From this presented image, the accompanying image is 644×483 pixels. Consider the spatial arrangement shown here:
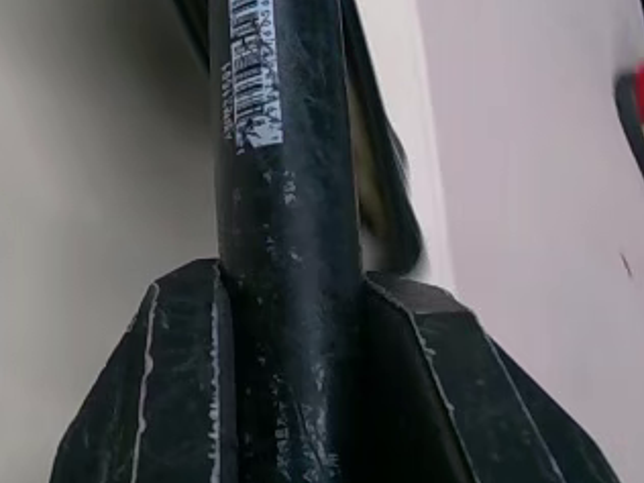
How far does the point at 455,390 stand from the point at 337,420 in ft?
0.050

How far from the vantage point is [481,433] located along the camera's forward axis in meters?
0.066

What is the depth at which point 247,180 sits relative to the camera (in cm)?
9.4

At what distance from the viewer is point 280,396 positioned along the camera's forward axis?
0.080 meters

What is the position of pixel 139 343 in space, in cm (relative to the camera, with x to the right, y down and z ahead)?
(-1.7, 0.9, 7.3)

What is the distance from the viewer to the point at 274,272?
0.088 m

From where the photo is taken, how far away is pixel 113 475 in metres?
0.060

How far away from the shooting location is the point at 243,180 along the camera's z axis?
0.095 meters

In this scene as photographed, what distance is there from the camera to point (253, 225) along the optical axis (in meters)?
0.092

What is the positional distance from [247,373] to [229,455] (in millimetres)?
19

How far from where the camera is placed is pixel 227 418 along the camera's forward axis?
0.065 m

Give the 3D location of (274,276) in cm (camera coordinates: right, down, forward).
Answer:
(-0.5, 0.4, 8.7)
